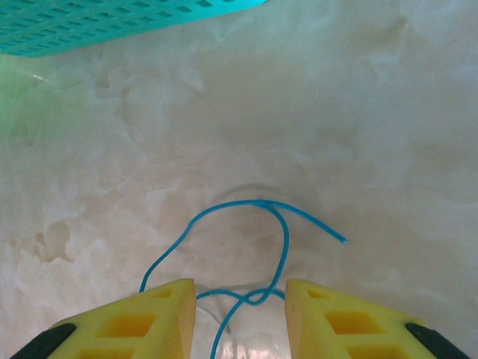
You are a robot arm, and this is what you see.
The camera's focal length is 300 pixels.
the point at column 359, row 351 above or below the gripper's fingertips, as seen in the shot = below
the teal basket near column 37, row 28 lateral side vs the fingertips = left
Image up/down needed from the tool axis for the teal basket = up
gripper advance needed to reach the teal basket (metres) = 0.10
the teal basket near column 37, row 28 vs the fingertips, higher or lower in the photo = higher
